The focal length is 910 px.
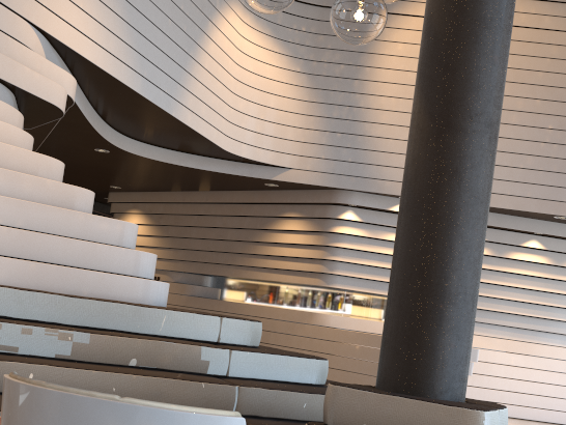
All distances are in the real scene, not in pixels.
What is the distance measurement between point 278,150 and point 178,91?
8.17 feet

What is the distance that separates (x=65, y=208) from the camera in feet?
19.1

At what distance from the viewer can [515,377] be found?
13014mm

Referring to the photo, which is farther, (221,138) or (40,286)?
(221,138)

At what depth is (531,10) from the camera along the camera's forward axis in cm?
1206

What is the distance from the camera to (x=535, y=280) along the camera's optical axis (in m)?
12.8

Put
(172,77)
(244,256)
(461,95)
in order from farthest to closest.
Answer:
(244,256) → (172,77) → (461,95)

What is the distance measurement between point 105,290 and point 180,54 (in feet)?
15.1

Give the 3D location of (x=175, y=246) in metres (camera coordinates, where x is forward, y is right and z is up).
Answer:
(14.56, -1.72, -0.54)

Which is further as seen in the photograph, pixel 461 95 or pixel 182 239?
pixel 182 239

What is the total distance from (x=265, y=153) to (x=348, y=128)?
44.6 inches

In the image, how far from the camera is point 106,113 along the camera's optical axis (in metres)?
9.94

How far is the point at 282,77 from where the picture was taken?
12.0 m

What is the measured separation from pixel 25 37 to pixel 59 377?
319cm

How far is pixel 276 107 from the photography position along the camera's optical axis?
11900 millimetres

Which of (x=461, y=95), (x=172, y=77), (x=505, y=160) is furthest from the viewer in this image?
(x=505, y=160)

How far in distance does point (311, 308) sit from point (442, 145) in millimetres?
9380

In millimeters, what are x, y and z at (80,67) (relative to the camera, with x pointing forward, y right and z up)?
(8056, -1794, 1277)

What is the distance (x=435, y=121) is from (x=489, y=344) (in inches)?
379

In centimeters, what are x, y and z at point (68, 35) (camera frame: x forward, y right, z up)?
(738, -174, 143)

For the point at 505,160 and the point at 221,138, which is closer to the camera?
the point at 221,138

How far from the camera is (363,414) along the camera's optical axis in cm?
367

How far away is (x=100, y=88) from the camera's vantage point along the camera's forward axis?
8777mm
